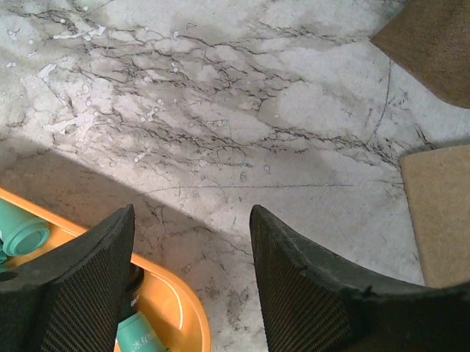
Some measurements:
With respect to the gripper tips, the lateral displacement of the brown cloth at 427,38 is 17 cm to the right.
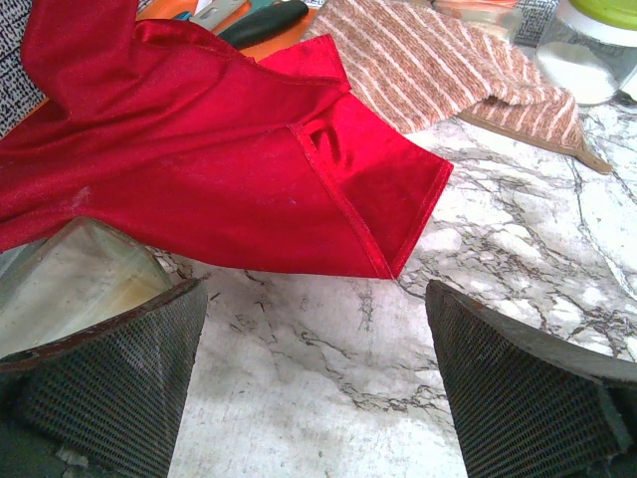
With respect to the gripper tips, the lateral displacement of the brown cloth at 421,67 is 9 cm to the right.
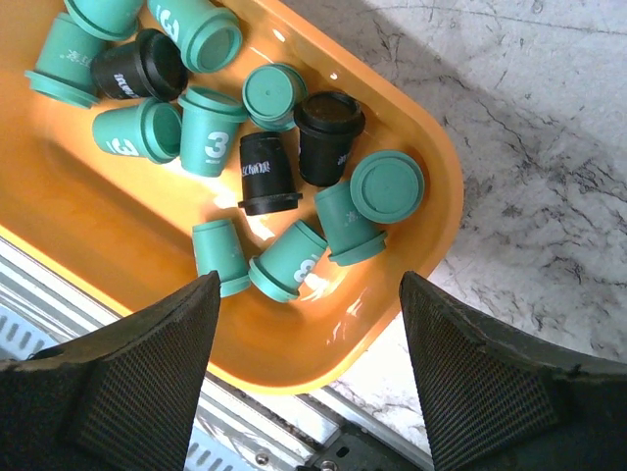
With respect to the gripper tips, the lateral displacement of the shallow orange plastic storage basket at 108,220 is 12 cm to the left.
